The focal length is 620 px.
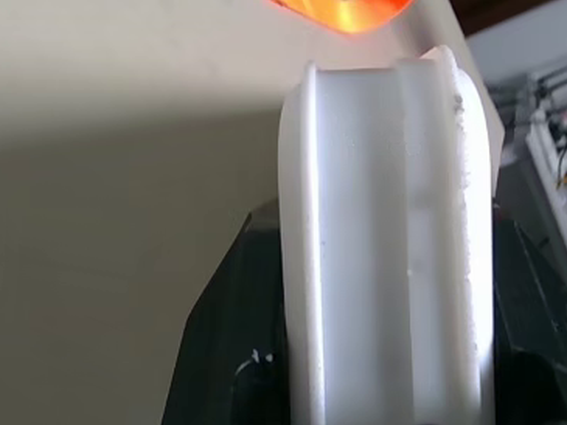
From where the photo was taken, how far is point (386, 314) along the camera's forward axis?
81 mm

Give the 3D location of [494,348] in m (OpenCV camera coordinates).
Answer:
(0.028, 0.018, 0.081)

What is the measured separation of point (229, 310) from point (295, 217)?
0.63 inches

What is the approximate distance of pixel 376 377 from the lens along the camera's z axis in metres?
0.080

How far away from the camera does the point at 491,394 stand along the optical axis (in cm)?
7.8

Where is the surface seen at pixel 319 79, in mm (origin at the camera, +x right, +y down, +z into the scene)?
(5, -19, 87)

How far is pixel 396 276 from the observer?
3.21 inches

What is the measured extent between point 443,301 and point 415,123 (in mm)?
24

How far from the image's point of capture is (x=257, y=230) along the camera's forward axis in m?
0.103

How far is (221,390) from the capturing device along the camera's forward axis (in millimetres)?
74

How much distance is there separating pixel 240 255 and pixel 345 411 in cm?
3.0

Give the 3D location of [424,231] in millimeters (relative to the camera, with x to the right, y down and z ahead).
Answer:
(19, 3, 81)

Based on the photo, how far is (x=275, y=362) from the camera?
0.262 feet

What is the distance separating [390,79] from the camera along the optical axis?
0.085m

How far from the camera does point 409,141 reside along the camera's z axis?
8.3 centimetres

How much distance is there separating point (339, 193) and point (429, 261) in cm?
1.5

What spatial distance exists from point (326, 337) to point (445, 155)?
29 mm
